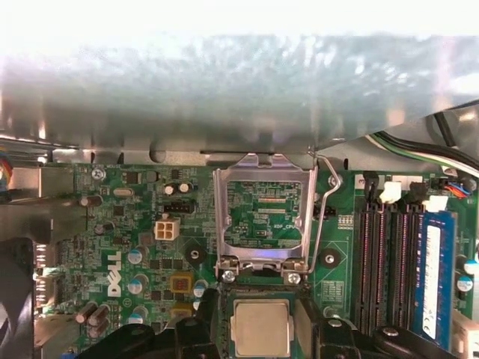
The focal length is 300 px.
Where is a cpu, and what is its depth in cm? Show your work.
Position in the image: (261, 327)
Edge pixels: (231, 328), (289, 328)
Apparent span = 289 − 231 = 58 px
Physical span ≈ 3.1 cm
Distance = focal length × physical span ÷ apparent span = 300 × 3.1 ÷ 58 = 16.0 cm
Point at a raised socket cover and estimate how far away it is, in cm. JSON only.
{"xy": [263, 218], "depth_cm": 16.5}
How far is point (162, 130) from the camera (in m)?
0.087
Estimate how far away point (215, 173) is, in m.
0.139
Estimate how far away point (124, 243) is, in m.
0.169
